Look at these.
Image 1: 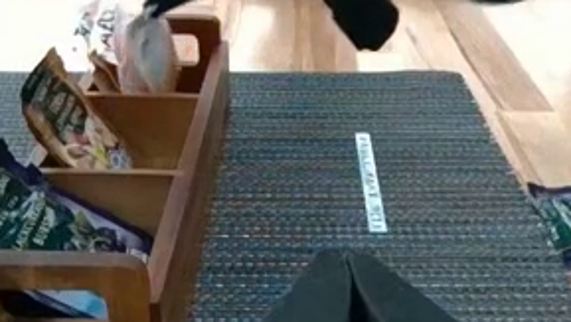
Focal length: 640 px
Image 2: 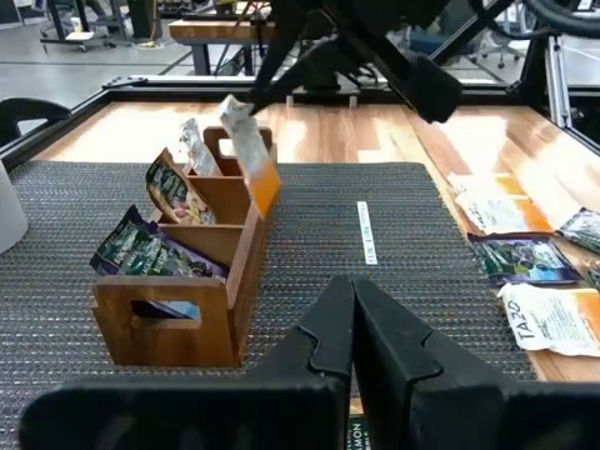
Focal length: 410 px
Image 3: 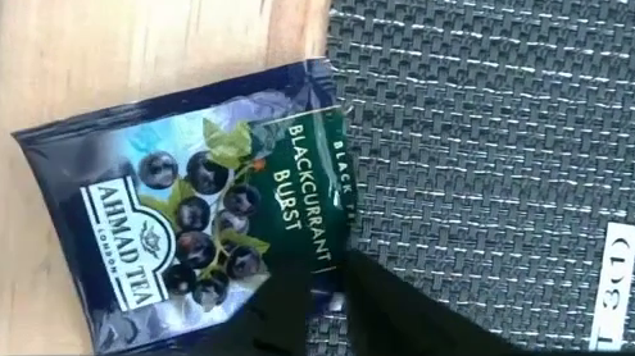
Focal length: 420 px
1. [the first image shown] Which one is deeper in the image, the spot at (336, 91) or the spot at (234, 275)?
spot at (336, 91)
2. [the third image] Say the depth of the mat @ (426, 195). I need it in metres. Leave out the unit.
0.108
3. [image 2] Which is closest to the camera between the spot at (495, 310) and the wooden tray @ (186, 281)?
wooden tray @ (186, 281)
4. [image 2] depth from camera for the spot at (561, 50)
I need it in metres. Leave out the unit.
0.638
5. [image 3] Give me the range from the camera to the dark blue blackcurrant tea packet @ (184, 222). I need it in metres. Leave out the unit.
0.096
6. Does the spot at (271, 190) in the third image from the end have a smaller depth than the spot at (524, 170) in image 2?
Yep.
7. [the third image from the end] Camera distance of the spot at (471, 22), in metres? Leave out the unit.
0.593
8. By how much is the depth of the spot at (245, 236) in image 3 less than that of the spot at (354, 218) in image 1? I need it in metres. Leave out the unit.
0.244
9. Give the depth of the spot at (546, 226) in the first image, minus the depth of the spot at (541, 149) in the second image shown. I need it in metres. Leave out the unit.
-0.196
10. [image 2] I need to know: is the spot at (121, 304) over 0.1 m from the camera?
Yep.
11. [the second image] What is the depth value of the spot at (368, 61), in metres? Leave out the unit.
0.254
